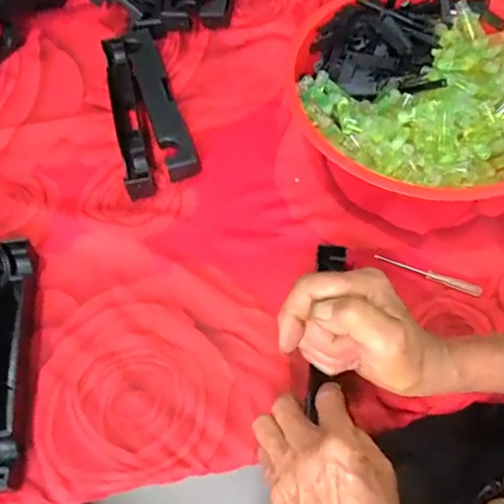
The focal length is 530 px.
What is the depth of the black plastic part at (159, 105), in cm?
53.6
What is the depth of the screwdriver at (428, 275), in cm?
44.7
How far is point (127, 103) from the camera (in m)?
0.516
